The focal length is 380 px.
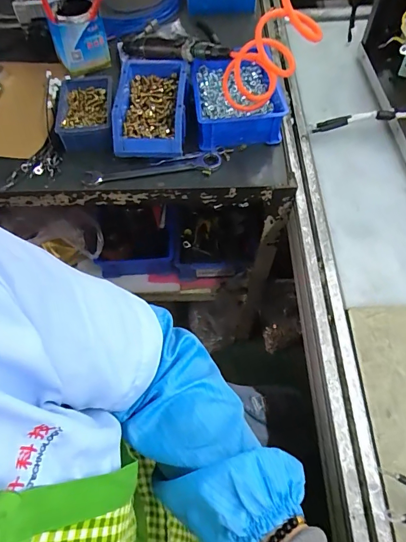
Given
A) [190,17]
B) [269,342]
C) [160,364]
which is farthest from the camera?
[269,342]

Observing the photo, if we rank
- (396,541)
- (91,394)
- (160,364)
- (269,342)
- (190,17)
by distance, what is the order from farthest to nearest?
(269,342) > (190,17) > (396,541) > (160,364) > (91,394)

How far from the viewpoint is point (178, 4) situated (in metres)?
0.916

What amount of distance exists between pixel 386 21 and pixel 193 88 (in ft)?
1.221

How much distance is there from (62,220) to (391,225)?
0.641m

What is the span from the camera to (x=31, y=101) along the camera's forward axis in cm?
83.4

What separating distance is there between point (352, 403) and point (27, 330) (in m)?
0.407

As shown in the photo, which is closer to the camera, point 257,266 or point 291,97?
point 291,97

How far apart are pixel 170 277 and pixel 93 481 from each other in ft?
2.499

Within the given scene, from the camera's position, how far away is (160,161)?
0.640 meters

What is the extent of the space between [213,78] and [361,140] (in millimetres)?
293

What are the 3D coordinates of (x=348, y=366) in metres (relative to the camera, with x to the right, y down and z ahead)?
(0.181, 0.119, 0.489)

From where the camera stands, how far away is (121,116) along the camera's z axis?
63.8cm

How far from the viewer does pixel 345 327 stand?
0.513 metres

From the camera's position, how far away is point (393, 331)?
505 millimetres

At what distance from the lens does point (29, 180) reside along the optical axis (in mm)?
639

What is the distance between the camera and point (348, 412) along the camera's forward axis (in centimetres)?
47.3

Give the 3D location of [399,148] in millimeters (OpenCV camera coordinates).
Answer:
(325, -204, 647)

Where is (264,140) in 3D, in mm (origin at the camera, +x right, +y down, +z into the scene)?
(105, -224, 656)

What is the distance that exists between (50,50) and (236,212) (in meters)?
0.577

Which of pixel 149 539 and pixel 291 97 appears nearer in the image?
pixel 149 539

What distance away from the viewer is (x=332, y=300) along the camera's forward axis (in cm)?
53.6

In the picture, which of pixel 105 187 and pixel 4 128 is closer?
pixel 105 187
